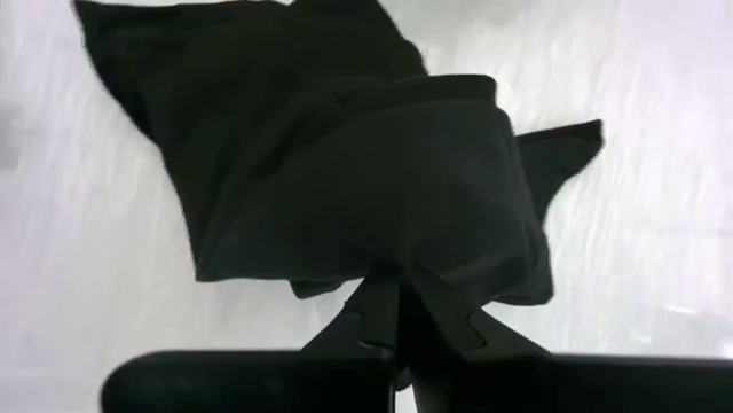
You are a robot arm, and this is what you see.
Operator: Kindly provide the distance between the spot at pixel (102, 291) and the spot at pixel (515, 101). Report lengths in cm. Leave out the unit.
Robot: 31.9
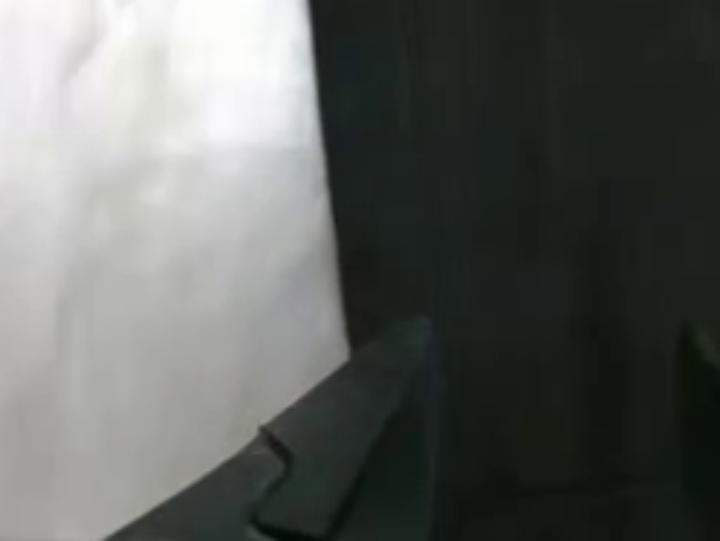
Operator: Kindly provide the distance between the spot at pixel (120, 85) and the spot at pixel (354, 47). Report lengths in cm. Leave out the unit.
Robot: 3.0
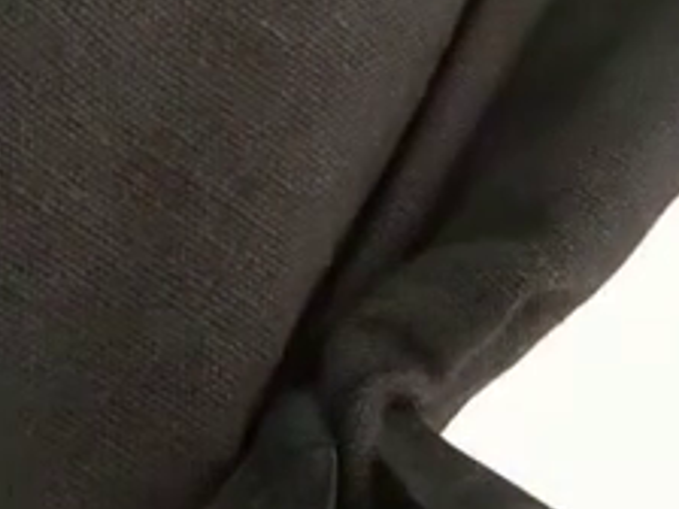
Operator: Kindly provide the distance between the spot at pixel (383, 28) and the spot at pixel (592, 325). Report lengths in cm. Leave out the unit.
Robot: 5.6
